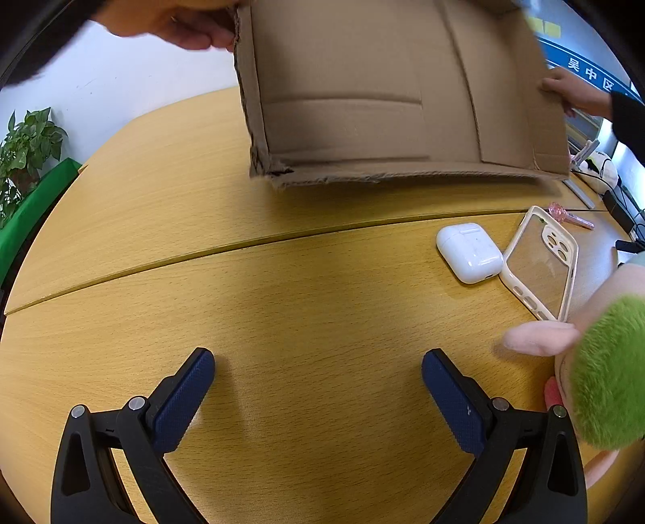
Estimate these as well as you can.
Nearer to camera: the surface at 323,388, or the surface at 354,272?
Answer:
Depth-wise, of the surface at 323,388 and the surface at 354,272, the nearer is the surface at 323,388.
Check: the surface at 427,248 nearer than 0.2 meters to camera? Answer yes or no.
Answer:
Yes.
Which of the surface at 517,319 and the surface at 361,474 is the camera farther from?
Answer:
Of the surface at 517,319 and the surface at 361,474, the one farther from the camera is the surface at 517,319.
